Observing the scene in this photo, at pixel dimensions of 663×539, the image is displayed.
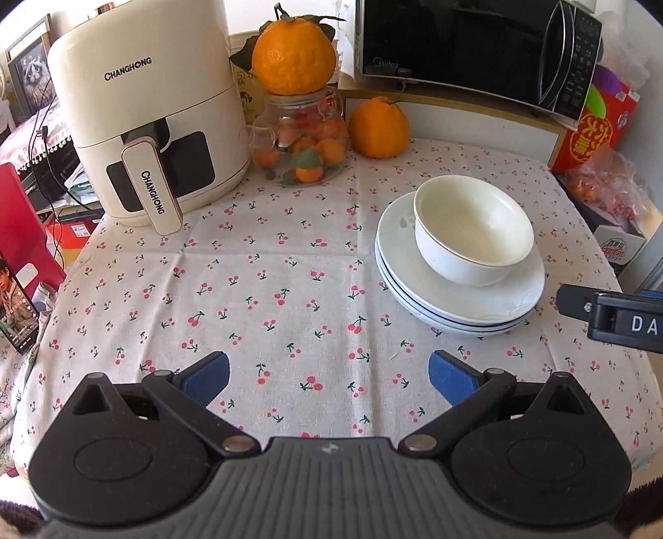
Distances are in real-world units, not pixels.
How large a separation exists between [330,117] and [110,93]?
28.4 centimetres

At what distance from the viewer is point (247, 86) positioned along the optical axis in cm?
40.8

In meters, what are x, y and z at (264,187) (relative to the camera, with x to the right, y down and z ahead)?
(-0.088, -0.130, 0.404)

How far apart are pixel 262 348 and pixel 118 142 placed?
27.4cm

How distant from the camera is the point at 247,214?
0.37m

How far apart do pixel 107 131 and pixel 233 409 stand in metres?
0.32

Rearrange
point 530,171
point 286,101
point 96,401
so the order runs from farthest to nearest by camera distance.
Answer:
point 530,171
point 286,101
point 96,401

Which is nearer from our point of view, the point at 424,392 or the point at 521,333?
the point at 424,392

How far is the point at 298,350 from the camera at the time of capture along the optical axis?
26.0 cm

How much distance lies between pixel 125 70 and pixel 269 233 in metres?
0.25

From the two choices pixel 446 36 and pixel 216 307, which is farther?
pixel 446 36

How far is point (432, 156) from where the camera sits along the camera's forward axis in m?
0.47

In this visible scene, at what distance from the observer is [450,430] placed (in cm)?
6.4

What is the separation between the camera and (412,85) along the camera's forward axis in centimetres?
49.0

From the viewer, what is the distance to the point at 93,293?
0.972ft

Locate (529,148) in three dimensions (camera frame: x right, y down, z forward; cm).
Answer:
(43.2, -28.7, 51.3)

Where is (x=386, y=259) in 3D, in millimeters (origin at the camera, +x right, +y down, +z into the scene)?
(50, -19, 263)

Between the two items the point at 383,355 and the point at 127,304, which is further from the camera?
the point at 127,304

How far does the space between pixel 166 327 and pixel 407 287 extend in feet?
0.75

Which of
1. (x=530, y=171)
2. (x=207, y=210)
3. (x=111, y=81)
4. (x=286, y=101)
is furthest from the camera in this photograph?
(x=530, y=171)

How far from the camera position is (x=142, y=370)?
9.55 inches

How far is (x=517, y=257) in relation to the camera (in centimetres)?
22.6

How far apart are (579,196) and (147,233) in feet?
3.00
